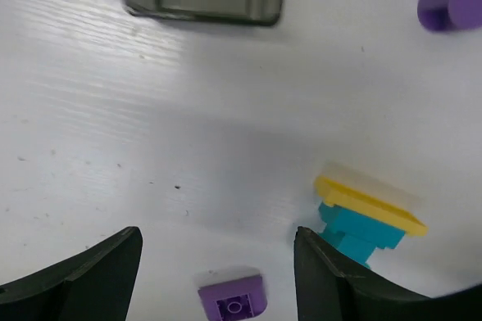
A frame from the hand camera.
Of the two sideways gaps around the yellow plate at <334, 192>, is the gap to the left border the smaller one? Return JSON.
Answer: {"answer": "no"}
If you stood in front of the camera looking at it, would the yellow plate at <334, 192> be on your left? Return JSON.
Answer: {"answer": "yes"}
